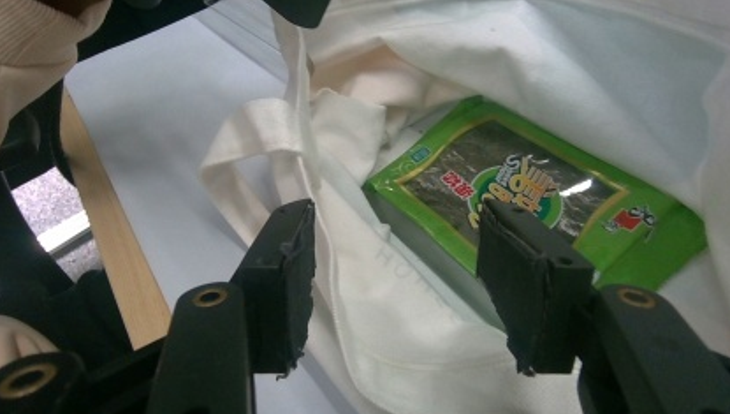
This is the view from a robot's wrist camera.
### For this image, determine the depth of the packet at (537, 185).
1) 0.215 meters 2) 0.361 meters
1)

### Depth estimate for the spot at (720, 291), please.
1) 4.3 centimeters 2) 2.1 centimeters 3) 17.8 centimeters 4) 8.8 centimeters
3)

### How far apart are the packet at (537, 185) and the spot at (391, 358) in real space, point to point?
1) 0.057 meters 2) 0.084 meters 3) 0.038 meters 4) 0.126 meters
4)

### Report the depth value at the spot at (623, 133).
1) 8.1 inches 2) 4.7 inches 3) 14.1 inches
1)

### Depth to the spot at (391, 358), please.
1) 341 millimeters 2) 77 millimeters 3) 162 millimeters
3)

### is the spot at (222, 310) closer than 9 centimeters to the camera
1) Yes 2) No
1)

